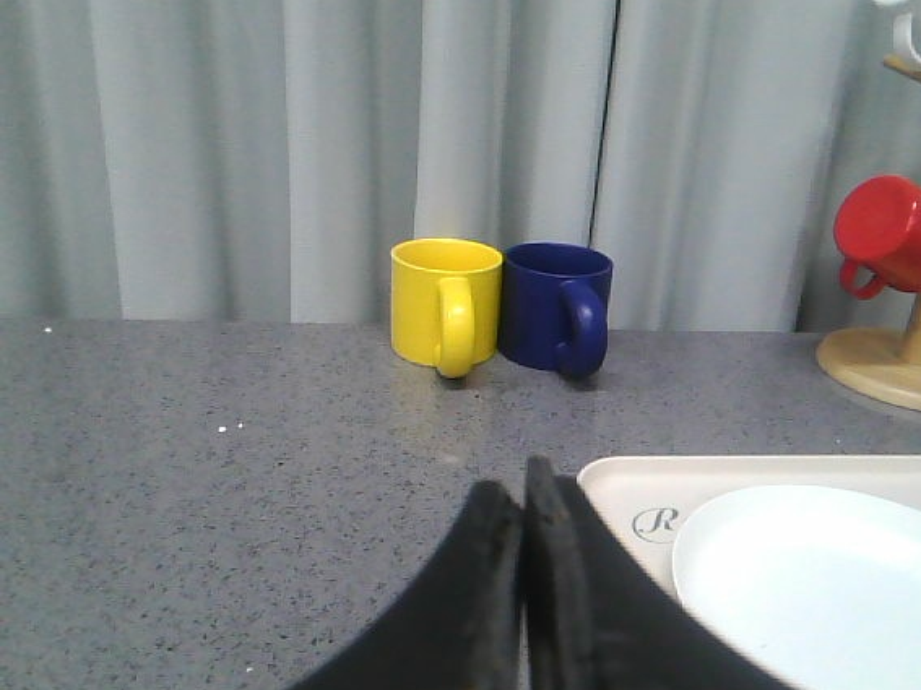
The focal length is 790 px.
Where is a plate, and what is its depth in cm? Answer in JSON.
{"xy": [861, 598], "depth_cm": 40.3}
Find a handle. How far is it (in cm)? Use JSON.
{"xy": [579, 354], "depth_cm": 58.4}
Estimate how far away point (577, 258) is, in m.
0.670
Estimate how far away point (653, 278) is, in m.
0.714
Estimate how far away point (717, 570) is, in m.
0.415
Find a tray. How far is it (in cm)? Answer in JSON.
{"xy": [644, 495], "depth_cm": 47.4}
